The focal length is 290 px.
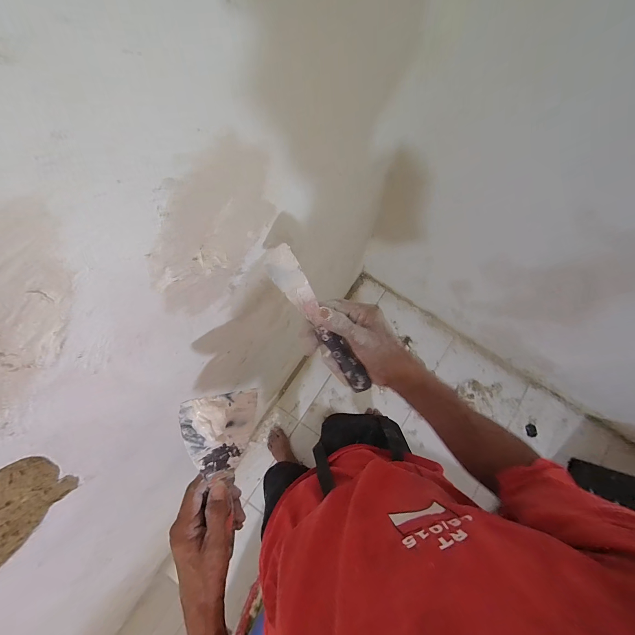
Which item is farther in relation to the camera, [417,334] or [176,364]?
[417,334]

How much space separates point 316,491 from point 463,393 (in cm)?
117.0

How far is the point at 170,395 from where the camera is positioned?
42.6 cm

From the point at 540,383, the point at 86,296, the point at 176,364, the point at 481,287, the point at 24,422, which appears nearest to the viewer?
the point at 86,296

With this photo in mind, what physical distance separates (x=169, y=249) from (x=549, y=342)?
4.577ft

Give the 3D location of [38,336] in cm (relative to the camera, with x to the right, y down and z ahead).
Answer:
(-18.2, 1.3, 19.1)

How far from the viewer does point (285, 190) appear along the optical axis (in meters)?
0.375

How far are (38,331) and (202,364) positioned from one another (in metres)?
0.281

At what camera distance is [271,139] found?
0.290 meters

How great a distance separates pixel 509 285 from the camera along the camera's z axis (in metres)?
1.068

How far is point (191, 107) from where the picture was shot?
19.7 centimetres

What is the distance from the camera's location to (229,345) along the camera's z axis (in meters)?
0.516

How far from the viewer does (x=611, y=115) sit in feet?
1.517

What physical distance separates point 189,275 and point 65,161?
14.3cm

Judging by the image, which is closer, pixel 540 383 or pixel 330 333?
pixel 330 333

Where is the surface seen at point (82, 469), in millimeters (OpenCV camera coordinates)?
(-270, 174, 337)

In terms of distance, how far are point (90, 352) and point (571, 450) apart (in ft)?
6.175

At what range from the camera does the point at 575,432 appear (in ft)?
4.497

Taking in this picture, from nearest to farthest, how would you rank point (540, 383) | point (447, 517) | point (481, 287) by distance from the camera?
point (447, 517) → point (481, 287) → point (540, 383)

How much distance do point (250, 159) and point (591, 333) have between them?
1213mm

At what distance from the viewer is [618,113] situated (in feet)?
1.453

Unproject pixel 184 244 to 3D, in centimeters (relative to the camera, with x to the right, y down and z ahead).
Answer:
(-11.6, -6.4, 25.6)
